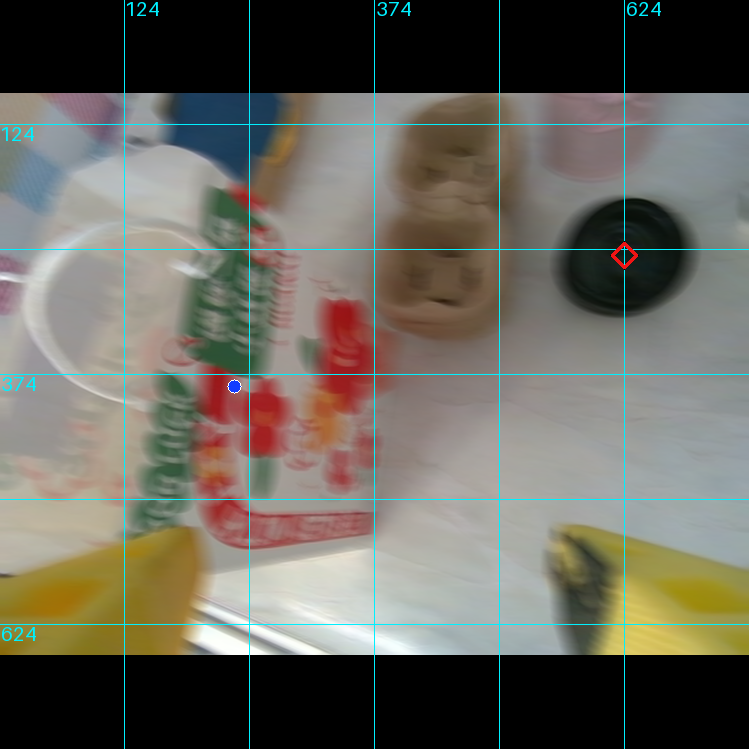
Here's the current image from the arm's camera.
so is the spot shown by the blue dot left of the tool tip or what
yes
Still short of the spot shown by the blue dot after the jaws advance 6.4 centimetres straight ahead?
yes
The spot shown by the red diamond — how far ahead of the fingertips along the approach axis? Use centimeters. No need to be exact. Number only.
31
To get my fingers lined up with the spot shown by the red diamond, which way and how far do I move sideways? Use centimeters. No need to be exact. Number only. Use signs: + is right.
21
